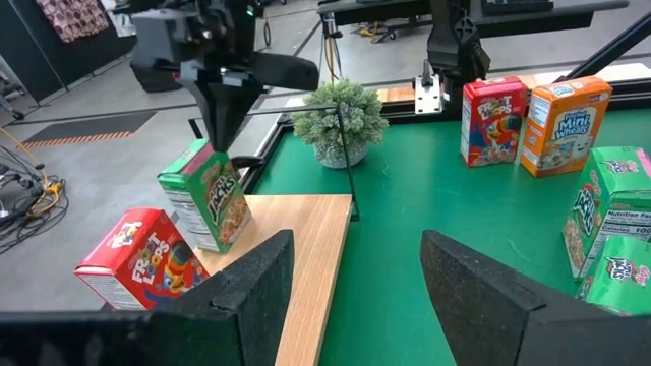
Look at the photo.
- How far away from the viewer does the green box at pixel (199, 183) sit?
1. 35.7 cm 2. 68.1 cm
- 1. 35.7 cm
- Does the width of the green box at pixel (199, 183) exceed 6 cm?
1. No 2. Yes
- 2. Yes
